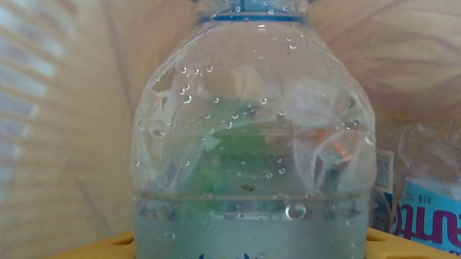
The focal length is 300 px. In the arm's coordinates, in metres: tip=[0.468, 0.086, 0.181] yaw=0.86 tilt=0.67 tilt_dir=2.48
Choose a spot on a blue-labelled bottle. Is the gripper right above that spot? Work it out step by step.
Blue-labelled bottle: pixel (254, 152)
Spot straight below the gripper: (247, 239)
Error right in the picture ≈ 0.004 m
Error up in the picture ≈ 0.022 m
Picture right, in the arm's axes = (cos(yaw), sin(yaw)) = (cos(0.86), sin(0.86)) = (0.652, 0.758)
Picture up, in the arm's axes = (-sin(yaw), cos(yaw)) = (-0.758, 0.652)
Move = error right · picture right + error up · picture up = 0.004 · (0.652, 0.758) + 0.022 · (-0.758, 0.652) = (-0.014, 0.017) m
New position = tip + move = (0.468, 0.086) + (-0.014, 0.017) = (0.454, 0.103) m
Length of the move = √((-0.014)² + 0.017²) = 0.022 m
Lined up (within 0.02 m)? 0.022 ≥ 0.02, so no
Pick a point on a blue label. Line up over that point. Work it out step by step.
Blue label: pixel (433, 219)
Spot straight below the gripper: (247, 239)
Error right in the picture ≈ 0.095 m
Error up in the picture ≈ 0.000 m
Picture right, in the arm's axes = (cos(yaw), sin(yaw)) = (cos(0.86), sin(0.86)) = (0.652, 0.758)
Picture up, in the arm's axes = (-sin(yaw), cos(yaw)) = (-0.758, 0.652)
Move = error right · picture right + error up · picture up = 0.095 · (0.652, 0.758) + 0.000 · (-0.758, 0.652) = (0.062, 0.072) m
New position = tip + move = (0.468, 0.086) + (0.062, 0.072) = (0.530, 0.158) m
Length of the move = √(0.062² + 0.072²) = 0.095 m
Lined up already (within 0.02 m)? 0.095 ≥ 0.02, so no
